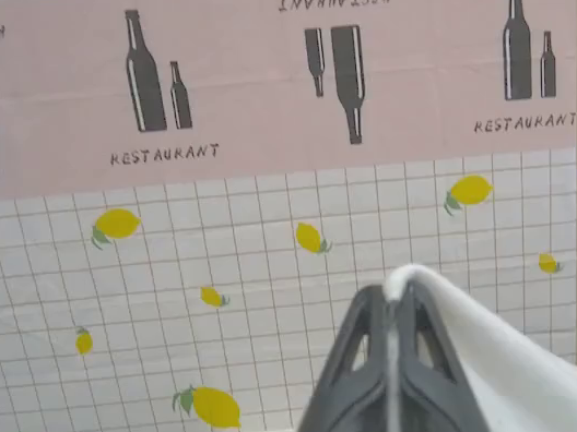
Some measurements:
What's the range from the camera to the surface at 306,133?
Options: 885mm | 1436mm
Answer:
885mm
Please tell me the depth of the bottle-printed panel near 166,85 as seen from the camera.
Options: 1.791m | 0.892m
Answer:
0.892m
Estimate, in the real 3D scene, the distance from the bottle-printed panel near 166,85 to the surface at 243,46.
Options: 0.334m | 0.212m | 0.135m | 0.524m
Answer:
0.135m
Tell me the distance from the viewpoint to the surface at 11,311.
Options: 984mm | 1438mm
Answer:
984mm
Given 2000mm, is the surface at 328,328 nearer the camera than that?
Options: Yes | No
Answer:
Yes
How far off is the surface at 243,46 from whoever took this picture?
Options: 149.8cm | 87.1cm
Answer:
87.1cm
